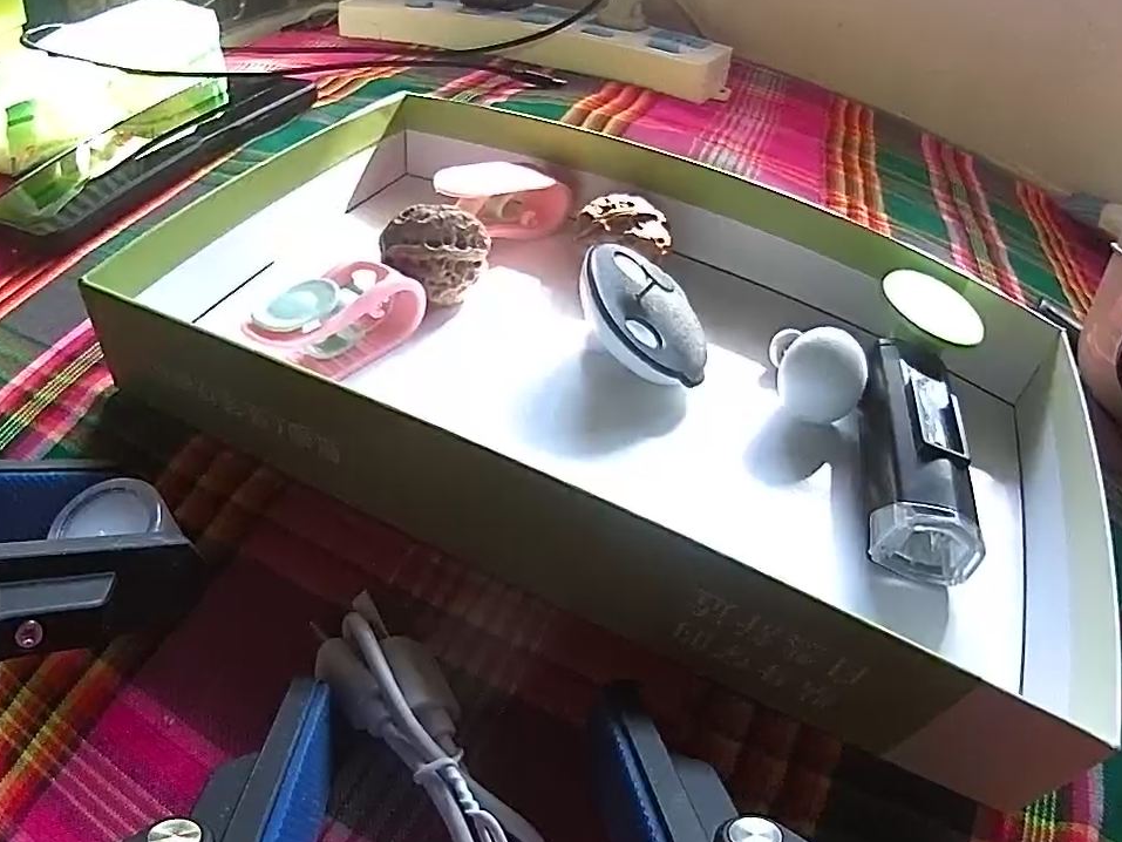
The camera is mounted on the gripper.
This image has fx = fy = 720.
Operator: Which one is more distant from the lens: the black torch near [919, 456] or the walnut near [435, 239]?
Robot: Looks like the walnut.
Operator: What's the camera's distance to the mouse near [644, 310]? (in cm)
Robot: Maybe 17.2 cm.
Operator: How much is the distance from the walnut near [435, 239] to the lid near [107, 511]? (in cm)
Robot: I get 10.8 cm.
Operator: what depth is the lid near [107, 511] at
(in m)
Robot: Approximately 0.134 m.
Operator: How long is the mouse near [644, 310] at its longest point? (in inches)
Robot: Maybe 1.7 in.
